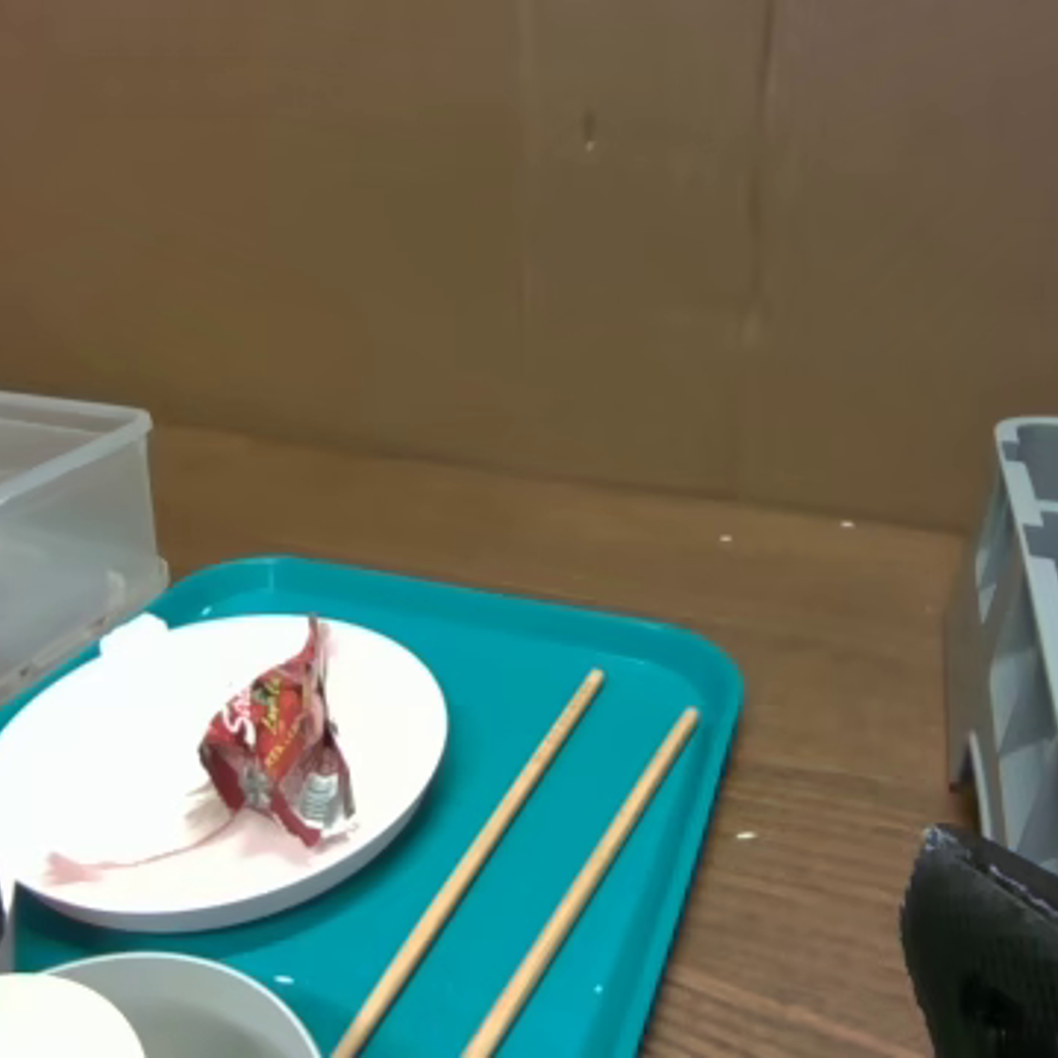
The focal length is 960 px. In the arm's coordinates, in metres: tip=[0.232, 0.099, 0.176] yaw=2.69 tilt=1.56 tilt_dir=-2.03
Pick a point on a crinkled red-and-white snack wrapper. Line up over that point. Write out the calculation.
Crinkled red-and-white snack wrapper: pixel (274, 733)
Where the gripper would land: below the picture
Gap right in the picture ≈ -0.070 m
Gap up in the picture ≈ 0.214 m
Picture right, in the arm's axes = (cos(yaw), sin(yaw)) = (cos(2.69), sin(2.69)) = (-0.900, 0.436)
Picture up, in the arm's axes = (-sin(yaw), cos(yaw)) = (-0.436, -0.900)
Move = gap right × picture right + gap up × picture up = -0.070 × (-0.900, 0.436) + 0.214 × (-0.436, -0.900) = (-0.030, -0.223) m
Goal = tip + move = (0.232, 0.099) + (-0.030, -0.223) = (0.202, -0.124) m
Distance to move = √((-0.030)² + (-0.223)²) = 0.225 m
Lined up already (within 0.02 m)? 0.225 ≥ 0.02, so no
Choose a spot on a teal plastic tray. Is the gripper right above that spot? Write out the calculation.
Teal plastic tray: pixel (648, 653)
Where the gripper would land: below the picture
Gap right in the picture ≈ 0.086 m
Gap up in the picture ≈ 0.311 m
Picture right, in the arm's axes = (cos(yaw), sin(yaw)) = (cos(2.69), sin(2.69)) = (-0.900, 0.436)
Picture up, in the arm's axes = (-sin(yaw), cos(yaw)) = (-0.436, -0.900)
Move = gap right × picture right + gap up × picture up = 0.086 × (-0.900, 0.436) + 0.311 × (-0.436, -0.900) = (-0.213, -0.242) m
Goal = tip + move = (0.232, 0.099) + (-0.213, -0.242) = (0.019, -0.143) m
Distance to move = √((-0.213)² + (-0.242)²) = 0.322 m
Lined up (within 0.02 m)? 0.322 ≥ 0.02, so no
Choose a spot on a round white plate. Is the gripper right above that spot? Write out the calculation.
Round white plate: pixel (104, 780)
Where the gripper would land: below the picture
Gap right in the picture ≈ -0.149 m
Gap up in the picture ≈ 0.237 m
Picture right, in the arm's axes = (cos(yaw), sin(yaw)) = (cos(2.69), sin(2.69)) = (-0.900, 0.436)
Picture up, in the arm's axes = (-sin(yaw), cos(yaw)) = (-0.436, -0.900)
Move = gap right × picture right + gap up × picture up = -0.149 × (-0.900, 0.436) + 0.237 × (-0.436, -0.900) = (0.031, -0.278) m
Goal = tip + move = (0.232, 0.099) + (0.031, -0.278) = (0.263, -0.179) m
Distance to move = √(0.031² + (-0.278)²) = 0.280 m
Lined up (within 0.02 m)? 0.280 ≥ 0.02, so no
